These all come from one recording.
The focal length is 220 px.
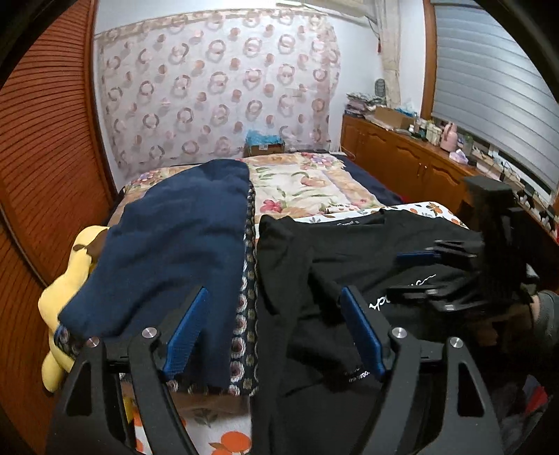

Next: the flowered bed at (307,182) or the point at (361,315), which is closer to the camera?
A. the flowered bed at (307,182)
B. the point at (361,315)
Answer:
B
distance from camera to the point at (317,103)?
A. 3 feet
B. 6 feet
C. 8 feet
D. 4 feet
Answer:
B
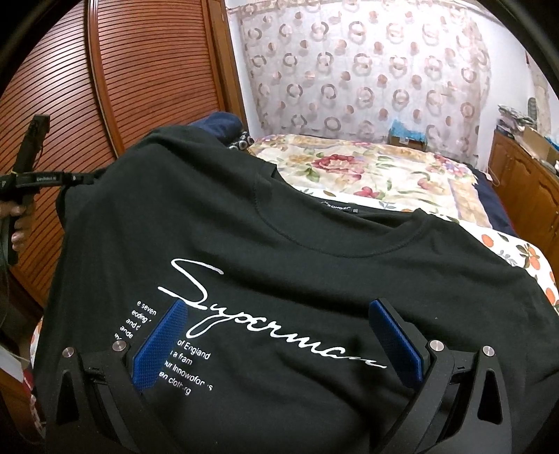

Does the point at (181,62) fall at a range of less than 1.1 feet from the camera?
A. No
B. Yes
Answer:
A
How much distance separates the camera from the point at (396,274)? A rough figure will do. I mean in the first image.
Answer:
1 foot
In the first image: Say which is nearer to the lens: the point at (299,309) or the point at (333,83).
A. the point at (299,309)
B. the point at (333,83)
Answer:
A
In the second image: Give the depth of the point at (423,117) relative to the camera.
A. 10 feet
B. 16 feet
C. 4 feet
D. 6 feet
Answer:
C
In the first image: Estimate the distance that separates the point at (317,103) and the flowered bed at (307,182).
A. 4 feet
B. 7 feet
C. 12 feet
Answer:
A
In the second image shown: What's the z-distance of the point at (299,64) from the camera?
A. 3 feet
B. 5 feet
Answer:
B
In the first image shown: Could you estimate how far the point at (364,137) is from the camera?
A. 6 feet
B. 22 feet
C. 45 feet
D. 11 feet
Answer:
A
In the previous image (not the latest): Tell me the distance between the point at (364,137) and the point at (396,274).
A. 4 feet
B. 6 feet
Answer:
B
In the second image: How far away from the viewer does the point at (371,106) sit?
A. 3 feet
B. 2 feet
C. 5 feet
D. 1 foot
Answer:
C
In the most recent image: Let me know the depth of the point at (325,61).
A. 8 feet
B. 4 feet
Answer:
B
